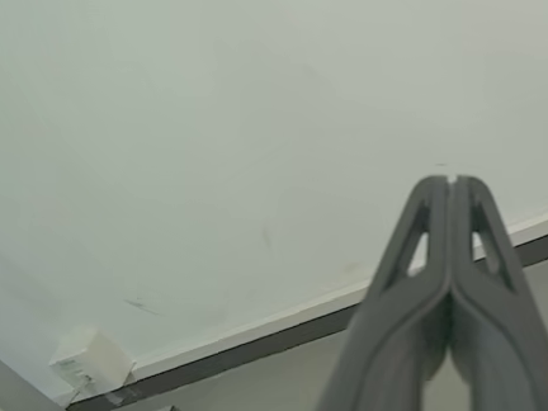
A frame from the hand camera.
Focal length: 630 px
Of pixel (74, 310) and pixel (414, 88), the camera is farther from pixel (74, 310).
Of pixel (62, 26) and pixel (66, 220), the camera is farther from pixel (66, 220).
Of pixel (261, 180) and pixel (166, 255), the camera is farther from pixel (166, 255).
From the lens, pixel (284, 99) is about 29.9 in away.
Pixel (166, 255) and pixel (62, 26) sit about 13.6 in from each other.
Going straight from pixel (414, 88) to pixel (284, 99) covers 6.1 in.
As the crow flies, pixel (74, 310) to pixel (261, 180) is 17.2 in.
